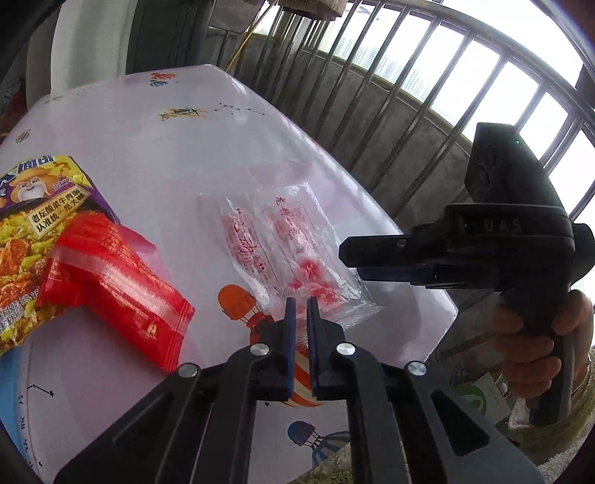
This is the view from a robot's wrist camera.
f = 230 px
[request] Work out how much farther the surface at (175, 142) lies from the camera than the surface at (178, 197) does. [m] Leave out the unit.
[reply] 0.040
[request] I want to know how far the surface at (260, 251) is from the camera. [m] Leave out the unit.
[reply] 0.166
[request] Guess how far the surface at (312, 426) is from the lens. [m] Leave out the unit.
[reply] 0.105
[request] Which sits further from the lens, the surface at (333, 281) or the surface at (423, 137)?
[reply] surface at (423, 137)
[request] Estimate the distance between the camera and the grey concrete parapet at (376, 97). [m] Leave out the unit.
[reply] 0.780
[request] Is the separation between the surface at (226, 79) and the camera under 0.2 m? (Y/N)
[reply] N.
